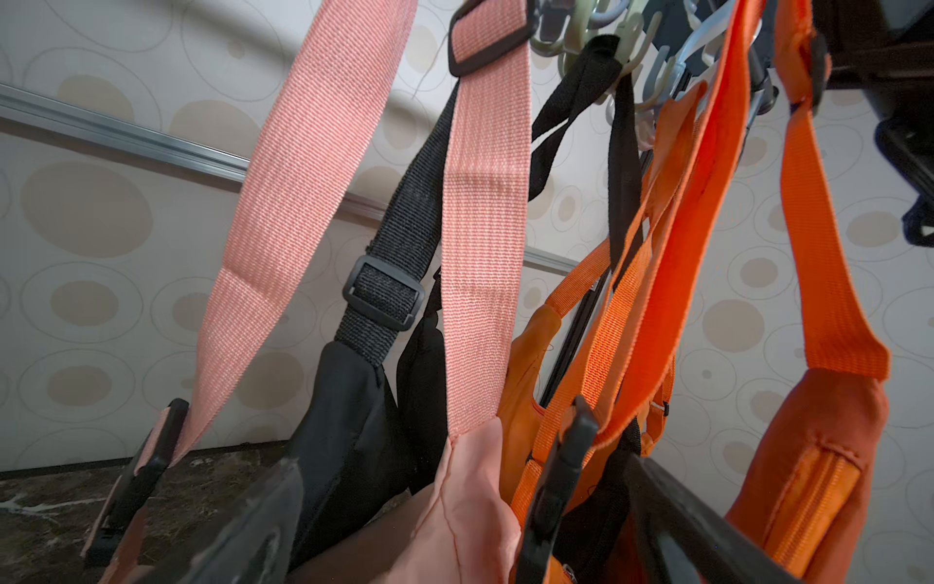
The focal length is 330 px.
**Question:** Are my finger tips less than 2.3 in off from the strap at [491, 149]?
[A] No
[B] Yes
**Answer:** [A]

